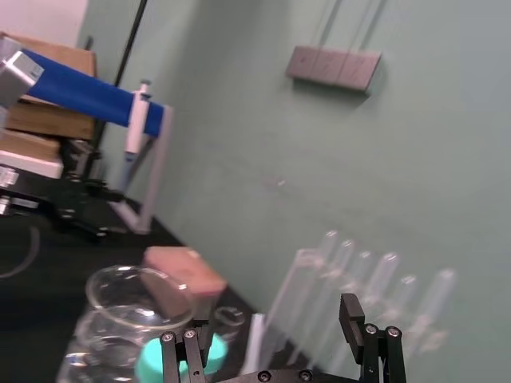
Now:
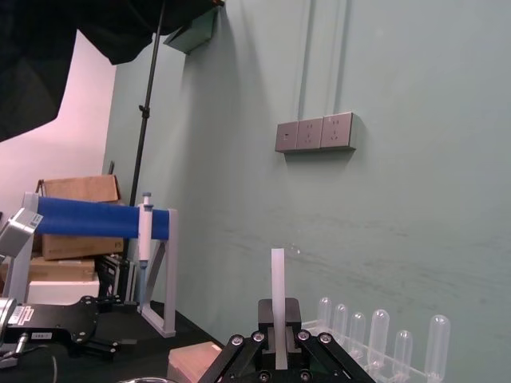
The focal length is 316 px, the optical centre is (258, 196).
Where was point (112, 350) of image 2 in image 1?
[101, 234]
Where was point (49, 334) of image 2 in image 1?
[35, 204]
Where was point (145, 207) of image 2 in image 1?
[142, 95]
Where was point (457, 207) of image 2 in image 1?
[451, 179]
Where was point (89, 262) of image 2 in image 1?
[52, 142]
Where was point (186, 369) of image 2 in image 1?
[164, 267]
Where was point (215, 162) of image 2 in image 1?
[214, 69]
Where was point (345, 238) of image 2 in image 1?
[332, 181]
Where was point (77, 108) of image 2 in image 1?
out of view
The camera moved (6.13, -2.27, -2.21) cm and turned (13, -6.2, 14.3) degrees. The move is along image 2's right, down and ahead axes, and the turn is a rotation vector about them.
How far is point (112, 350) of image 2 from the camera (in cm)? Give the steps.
In image 1: (101, 234)
Lens distortion: small
Corrected for the turn = (101, 234) rotated by (-13, 6.2, -14.3) degrees = (156, 341)
Shift in x = 156 - 112 = 44 px
Pixels from centre = 156 - 258 = -102 px
Depth = (focal length × move right - pixels from centre × move ahead) / shift = (316 × 6.13 - (-102) × (-2.21)) / 44 = (1937.08 - 225.42) / 44 = 1711.66 / 44 = 38.9 cm
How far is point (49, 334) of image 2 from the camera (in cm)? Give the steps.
In image 1: (35, 204)
Lens distortion: small
Corrected for the turn = (35, 204) rotated by (-13, 6.2, -14.3) degrees = (90, 324)
Shift in x = 90 - 49 = 41 px
Pixels from centre = 90 - 258 = -168 px
Depth = (focal length × move right - pixels from centre × move ahead) / shift = (316 × 6.13 - (-168) × (-2.21)) / 41 = (1937.08 - 371.28) / 41 = 1565.8 / 41 = 38.2 cm
